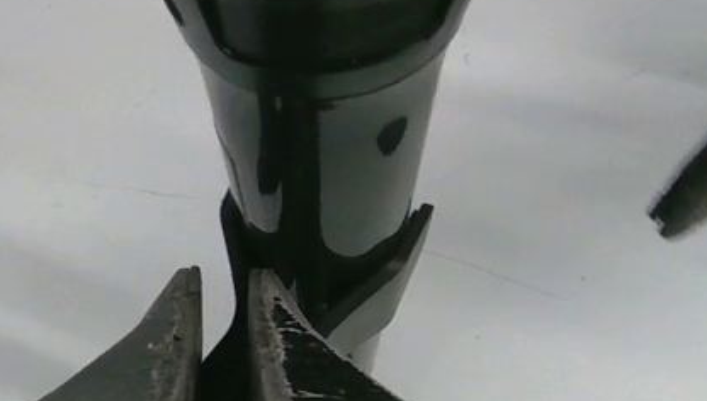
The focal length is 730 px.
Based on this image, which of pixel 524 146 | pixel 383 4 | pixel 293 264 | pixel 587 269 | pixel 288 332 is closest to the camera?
pixel 383 4

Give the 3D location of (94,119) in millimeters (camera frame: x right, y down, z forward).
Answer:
(-157, -49, 423)

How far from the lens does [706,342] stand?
389 mm

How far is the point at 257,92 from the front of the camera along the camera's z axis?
0.324 feet

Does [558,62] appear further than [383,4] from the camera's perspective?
Yes

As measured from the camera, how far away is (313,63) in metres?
0.093

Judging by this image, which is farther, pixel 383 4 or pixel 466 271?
pixel 466 271

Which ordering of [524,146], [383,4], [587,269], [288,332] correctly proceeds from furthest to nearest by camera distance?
[524,146]
[587,269]
[288,332]
[383,4]

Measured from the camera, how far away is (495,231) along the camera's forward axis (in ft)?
1.336

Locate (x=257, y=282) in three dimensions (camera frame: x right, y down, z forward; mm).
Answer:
(-18, 15, 132)

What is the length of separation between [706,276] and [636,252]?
3.4 cm

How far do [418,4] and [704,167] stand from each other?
47mm

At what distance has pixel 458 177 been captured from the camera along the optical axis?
420mm

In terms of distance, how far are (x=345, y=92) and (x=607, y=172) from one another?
0.354 meters

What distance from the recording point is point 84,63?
0.440m

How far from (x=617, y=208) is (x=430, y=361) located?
13.3 cm

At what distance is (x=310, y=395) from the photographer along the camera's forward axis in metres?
0.084

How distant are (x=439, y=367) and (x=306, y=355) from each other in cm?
28.9

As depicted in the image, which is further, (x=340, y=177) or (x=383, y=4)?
(x=340, y=177)

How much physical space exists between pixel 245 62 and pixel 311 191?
3.5 centimetres

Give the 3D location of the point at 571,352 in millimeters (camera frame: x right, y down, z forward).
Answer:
(105, 75, 383)

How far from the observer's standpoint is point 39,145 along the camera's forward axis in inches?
16.33

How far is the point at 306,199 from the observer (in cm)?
12.7
